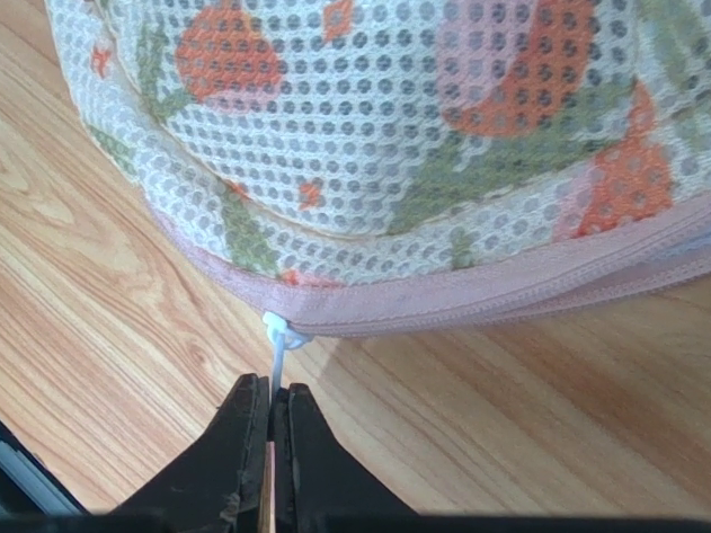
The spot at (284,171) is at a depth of 0.14 m.
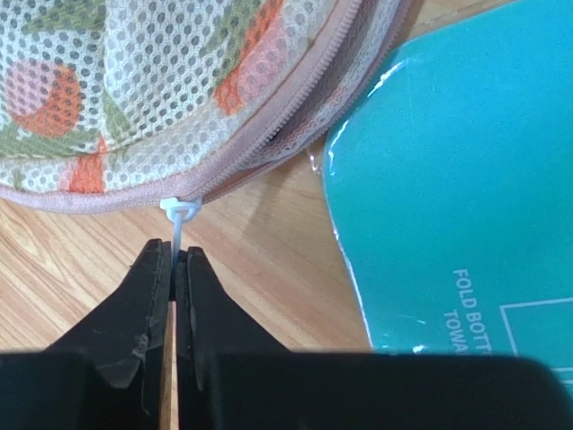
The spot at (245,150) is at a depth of 0.14 m.
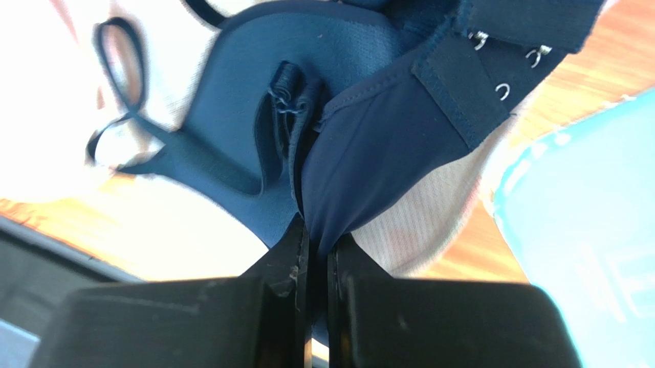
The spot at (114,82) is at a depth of 0.17 m.
